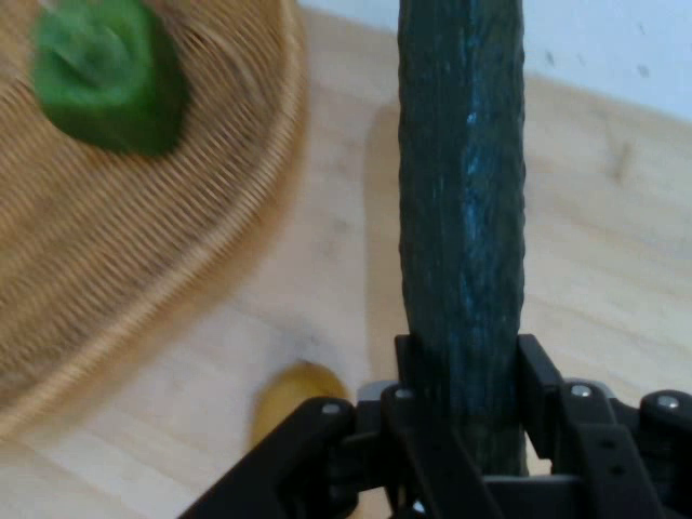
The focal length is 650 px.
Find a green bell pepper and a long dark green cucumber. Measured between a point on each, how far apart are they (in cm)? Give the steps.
Green bell pepper: pixel (103, 76), depth ≈ 33.5 cm
Long dark green cucumber: pixel (463, 205), depth ≈ 15.6 cm
Difference in the image plane ≈ 17.1 cm
Depth difference = 33.5 - 15.6 = 17.9 cm
Straight-line distance = √(difference in the image plane² + depth difference²) = √(17.1² + 17.9²) = 24.8 cm
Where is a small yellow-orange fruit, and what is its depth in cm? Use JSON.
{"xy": [291, 394], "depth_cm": 31.0}
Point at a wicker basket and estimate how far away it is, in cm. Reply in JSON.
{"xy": [131, 260], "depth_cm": 39.1}
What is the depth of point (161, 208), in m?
0.396
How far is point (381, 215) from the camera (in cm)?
38.6
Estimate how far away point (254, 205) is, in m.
0.318
